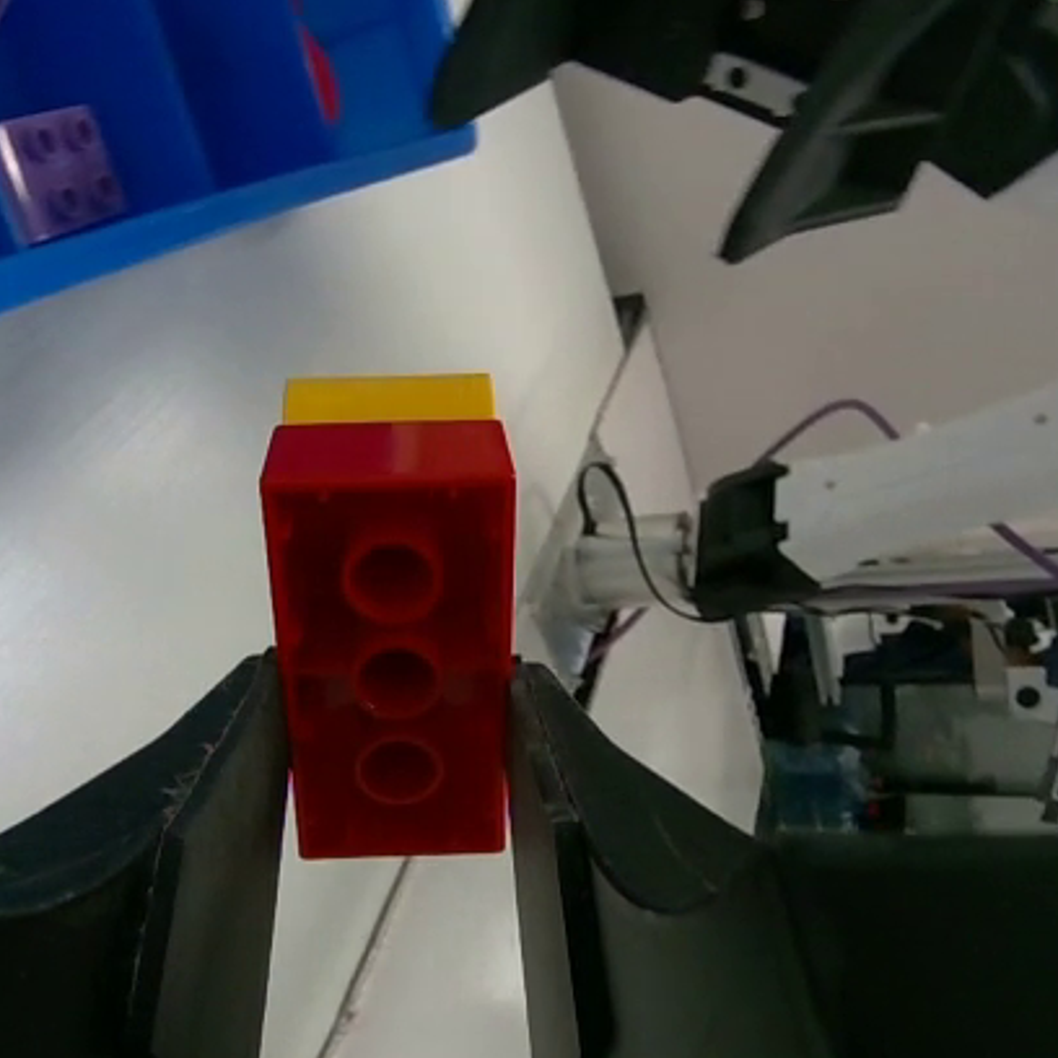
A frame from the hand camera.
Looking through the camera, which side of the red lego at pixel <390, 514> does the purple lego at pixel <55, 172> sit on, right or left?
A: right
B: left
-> B
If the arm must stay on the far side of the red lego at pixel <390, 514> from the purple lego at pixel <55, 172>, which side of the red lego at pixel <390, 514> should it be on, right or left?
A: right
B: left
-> A
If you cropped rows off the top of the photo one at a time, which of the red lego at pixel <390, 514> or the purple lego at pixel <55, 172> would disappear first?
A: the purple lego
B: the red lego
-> A
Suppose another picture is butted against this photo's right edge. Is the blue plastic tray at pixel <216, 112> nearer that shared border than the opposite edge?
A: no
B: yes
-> A
